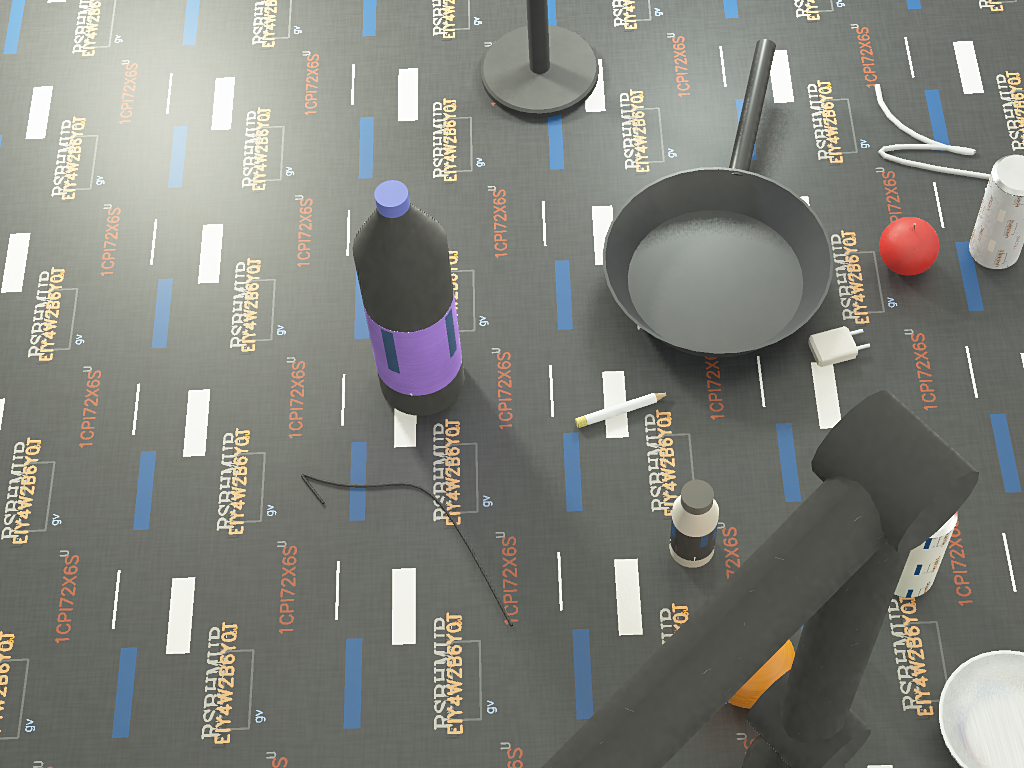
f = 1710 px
The photo places the spot at pixel (742, 8) at a depth of 2.0m.
Measured point to point, the pen at (618, 409) and the bottle at (409, 303) are 0.3m apart.
The bottle at (409, 303) appears at a camera distance of 1.6m.
The camera is separated from the pen at (618, 409) by 1.7m.
